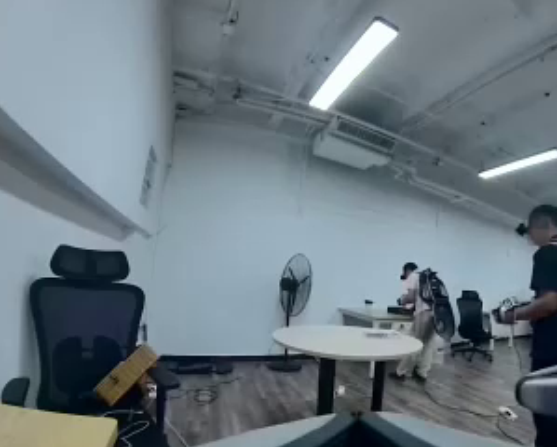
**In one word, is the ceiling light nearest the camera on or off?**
On

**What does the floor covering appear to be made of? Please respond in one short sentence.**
The floor appears to be made of wood or wood-effect planks.

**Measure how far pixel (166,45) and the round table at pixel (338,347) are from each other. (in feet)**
9.2ft or so.

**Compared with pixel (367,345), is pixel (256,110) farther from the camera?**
yes

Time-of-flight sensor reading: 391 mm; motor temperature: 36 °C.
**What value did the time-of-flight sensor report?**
391 mm

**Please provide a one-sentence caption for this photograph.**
Two people work in a spacious room furnished with tables, office chairs and a standing fan.

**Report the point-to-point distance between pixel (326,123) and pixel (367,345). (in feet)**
Straight line: 9.8ft.

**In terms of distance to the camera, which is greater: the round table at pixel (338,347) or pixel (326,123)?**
Looks like pixel (326,123).

